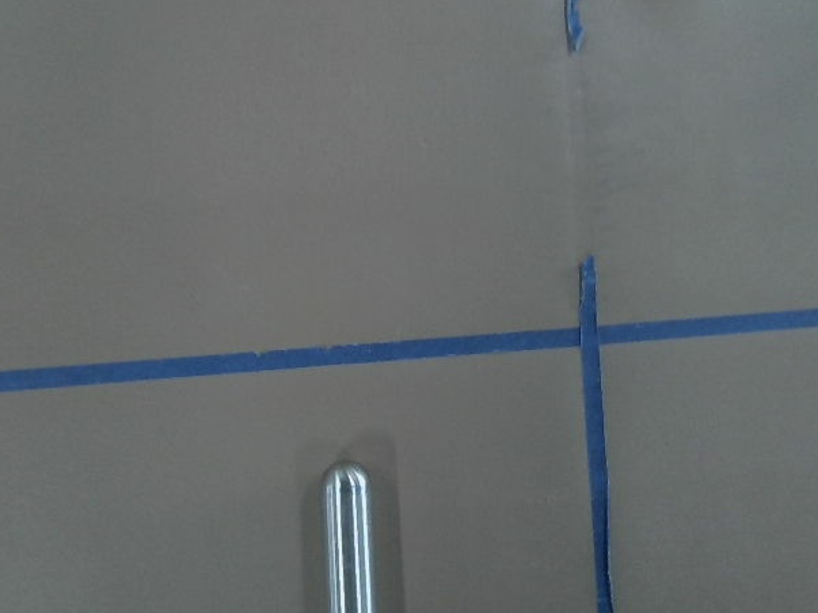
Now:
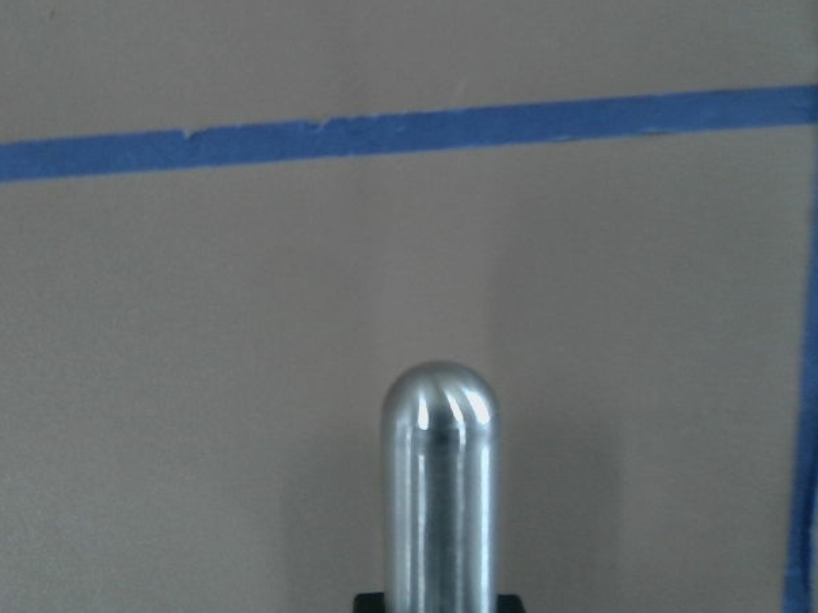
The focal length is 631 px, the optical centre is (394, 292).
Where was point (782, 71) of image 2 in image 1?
[559, 321]
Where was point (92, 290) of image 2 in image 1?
[199, 438]
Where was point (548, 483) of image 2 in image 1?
[454, 547]
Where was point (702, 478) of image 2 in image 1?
[540, 541]
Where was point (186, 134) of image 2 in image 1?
[257, 354]
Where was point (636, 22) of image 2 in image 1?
[485, 298]
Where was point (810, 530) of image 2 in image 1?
[606, 573]
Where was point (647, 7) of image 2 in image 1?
[490, 291]
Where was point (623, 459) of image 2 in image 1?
[495, 531]
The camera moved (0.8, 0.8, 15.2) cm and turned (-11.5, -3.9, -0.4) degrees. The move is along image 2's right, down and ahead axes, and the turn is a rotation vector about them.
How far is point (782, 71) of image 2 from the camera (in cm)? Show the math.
In image 1: (559, 321)
Lens distortion: small
With the camera's turn undone = (559, 321) rotated by (11.5, 3.9, 0.4) degrees = (608, 194)
Parallax in x = 608 - 782 = -174 px
Pixels from centre = 608 - 394 = 214 px
Depth = (focal length × move right - pixels from centre × move ahead) / parallax = (631 × 0.8 - 214 × 15.2) / (-174) = (504.8 - 3252.8) / (-174) = -2748 / (-174) = 15.8 cm
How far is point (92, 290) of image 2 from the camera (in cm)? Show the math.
In image 1: (199, 438)
Lens distortion: small
With the camera's turn undone = (199, 438) rotated by (11.5, 3.9, 0.4) degrees = (249, 306)
Parallax in x = 249 - 92 = 157 px
Pixels from centre = 249 - 394 = -145 px
Depth = (focal length × move right - pixels from centre × move ahead) / parallax = (631 × 0.8 - (-145) × 15.2) / 157 = (504.8 - (-2204)) / 157 = 2708.8 / 157 = 17.3 cm
